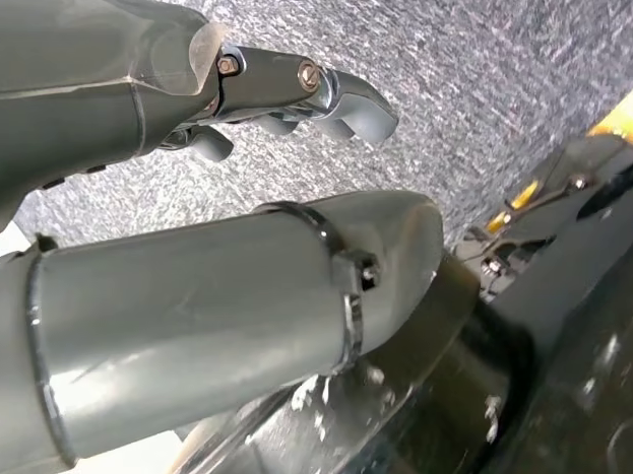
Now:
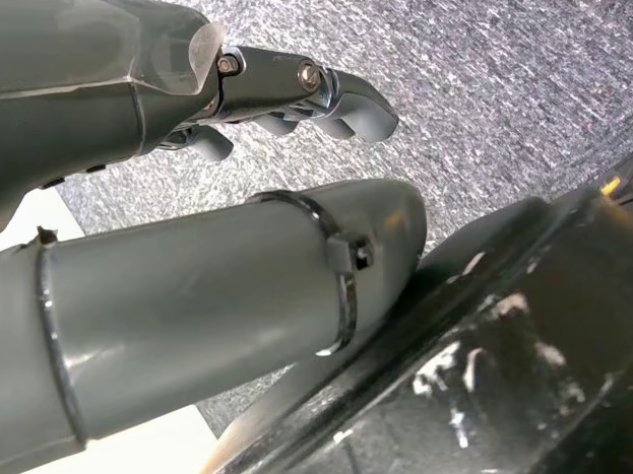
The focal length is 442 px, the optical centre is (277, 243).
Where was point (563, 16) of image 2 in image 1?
[479, 40]
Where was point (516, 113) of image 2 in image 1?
[447, 126]
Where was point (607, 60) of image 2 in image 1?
[518, 78]
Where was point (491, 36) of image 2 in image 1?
[419, 57]
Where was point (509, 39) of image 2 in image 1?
[435, 59]
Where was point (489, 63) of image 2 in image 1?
[419, 81]
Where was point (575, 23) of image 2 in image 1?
[490, 46]
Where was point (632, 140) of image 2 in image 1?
[545, 147]
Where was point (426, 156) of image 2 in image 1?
[370, 168]
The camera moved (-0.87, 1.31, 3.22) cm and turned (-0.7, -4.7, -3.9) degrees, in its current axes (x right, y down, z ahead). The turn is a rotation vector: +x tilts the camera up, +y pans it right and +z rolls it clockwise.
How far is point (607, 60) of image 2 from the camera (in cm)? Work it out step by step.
Same point in image 1: (518, 78)
Lens distortion: small
Corrected for the turn = (518, 78) rotated by (0.7, 4.7, 3.9) degrees = (580, 82)
Disparity in x = 580 − 607 = -27 px
Pixels from centre = 580 − 277 = 303 px
Depth = (focal length × move right − pixels from centre × move ahead) ÷ disparity = (442 × (-0.87) − 303 × 3.22) ÷ (-27) = (-384.54 − 975.66) ÷ (-27) = -1360.2 ÷ (-27) = 50.4 cm
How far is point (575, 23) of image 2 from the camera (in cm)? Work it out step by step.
Same point in image 1: (490, 46)
Lens distortion: small
Corrected for the turn = (490, 46) rotated by (0.7, 4.7, 3.9) degrees = (552, 47)
Disparity in y = 47 − 23 = 24 px
Pixels from centre = 47 − 243 = -196 px
Depth = (focal length × move down − pixels from centre × move ahead) ÷ disparity = (442 × 1.31 − (-196) × 3.22) ÷ 24 = (579.02 − (-631.12)) ÷ 24 = 1210.14 ÷ 24 = 50.4 cm
